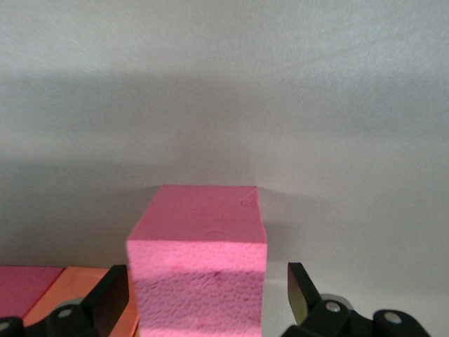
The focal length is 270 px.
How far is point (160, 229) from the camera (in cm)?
11.4
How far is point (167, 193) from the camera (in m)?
0.154
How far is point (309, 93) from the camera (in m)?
0.146
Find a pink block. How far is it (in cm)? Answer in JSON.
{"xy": [197, 245], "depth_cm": 10.7}
